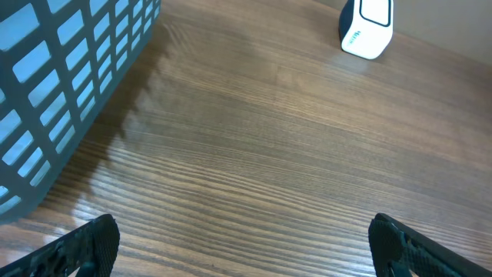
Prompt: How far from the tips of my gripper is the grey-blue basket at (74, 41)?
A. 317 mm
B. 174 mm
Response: B.

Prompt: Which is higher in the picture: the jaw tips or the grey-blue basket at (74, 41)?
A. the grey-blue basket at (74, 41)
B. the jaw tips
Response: A.

